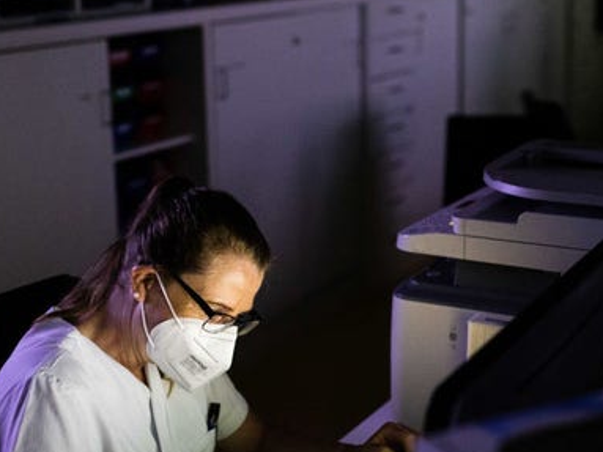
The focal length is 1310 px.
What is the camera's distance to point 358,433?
2166 millimetres

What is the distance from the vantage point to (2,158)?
11.5 feet

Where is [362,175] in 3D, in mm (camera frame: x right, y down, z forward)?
(251, -206, 5373)

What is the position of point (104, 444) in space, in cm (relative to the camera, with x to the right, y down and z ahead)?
(-28, 31, 189)

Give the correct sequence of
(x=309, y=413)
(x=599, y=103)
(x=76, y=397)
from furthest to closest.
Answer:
1. (x=599, y=103)
2. (x=309, y=413)
3. (x=76, y=397)

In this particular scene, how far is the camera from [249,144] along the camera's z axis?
460cm

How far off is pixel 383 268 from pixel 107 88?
2007 mm

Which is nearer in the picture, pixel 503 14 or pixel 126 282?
pixel 126 282

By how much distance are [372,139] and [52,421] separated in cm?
371

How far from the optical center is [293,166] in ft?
16.0

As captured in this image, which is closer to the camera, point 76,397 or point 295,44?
point 76,397

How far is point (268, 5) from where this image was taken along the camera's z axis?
15.0 feet

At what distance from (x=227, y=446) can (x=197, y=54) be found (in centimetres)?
229

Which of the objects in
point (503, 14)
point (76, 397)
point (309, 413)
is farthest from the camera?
point (503, 14)

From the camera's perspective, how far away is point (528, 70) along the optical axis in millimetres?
6864

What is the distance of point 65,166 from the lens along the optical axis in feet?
12.3

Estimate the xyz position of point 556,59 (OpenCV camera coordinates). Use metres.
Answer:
(1.42, -0.93, 7.27)

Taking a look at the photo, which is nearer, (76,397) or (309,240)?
(76,397)

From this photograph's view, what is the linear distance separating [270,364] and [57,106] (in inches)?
49.4

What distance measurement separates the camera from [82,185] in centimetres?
382

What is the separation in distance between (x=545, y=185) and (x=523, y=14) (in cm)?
486

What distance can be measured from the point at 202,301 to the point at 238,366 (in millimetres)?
2483

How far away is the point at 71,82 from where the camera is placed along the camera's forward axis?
3.73 metres
